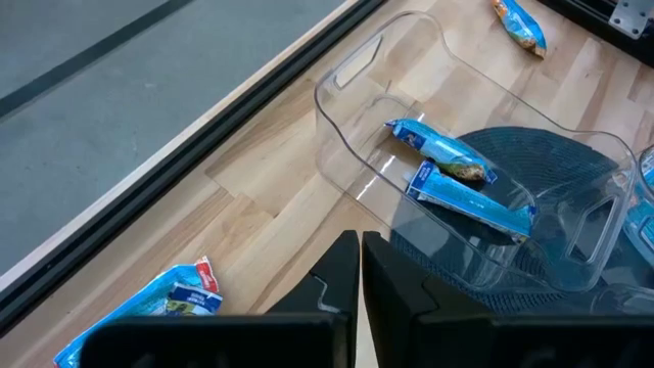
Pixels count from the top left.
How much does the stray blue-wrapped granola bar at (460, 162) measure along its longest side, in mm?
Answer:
~117 mm
